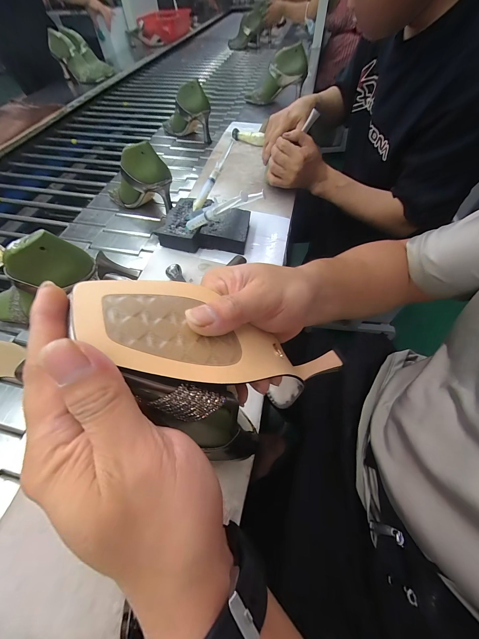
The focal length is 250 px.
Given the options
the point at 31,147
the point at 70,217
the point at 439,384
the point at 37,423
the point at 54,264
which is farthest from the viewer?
the point at 31,147

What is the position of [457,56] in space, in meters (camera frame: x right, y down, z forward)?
(0.354, -0.428, 0.411)

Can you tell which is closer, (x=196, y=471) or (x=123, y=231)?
(x=196, y=471)

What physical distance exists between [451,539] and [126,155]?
2.517ft

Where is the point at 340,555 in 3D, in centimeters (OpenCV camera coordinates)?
(14.7, 34.6, 36.9)

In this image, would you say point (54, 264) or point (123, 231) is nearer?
point (54, 264)

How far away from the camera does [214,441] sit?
0.674 feet

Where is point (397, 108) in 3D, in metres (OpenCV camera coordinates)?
(0.324, -0.432, 0.518)

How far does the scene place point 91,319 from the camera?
131 millimetres

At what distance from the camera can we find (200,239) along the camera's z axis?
47.5cm

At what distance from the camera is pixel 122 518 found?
95mm

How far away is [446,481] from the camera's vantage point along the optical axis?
0.237 meters

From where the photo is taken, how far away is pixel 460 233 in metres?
0.279

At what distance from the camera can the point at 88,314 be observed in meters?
0.132

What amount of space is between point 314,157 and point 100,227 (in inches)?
20.76

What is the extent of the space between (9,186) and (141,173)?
0.519 m

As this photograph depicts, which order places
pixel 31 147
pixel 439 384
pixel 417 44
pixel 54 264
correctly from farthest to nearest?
pixel 31 147 > pixel 417 44 > pixel 54 264 > pixel 439 384

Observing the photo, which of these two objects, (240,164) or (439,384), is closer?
(439,384)

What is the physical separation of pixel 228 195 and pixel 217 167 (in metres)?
0.101

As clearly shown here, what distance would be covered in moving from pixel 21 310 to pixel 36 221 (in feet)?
1.200

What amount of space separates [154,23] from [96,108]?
1.222 meters

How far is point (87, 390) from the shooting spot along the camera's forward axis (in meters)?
0.105

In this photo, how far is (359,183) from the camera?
22.33 inches
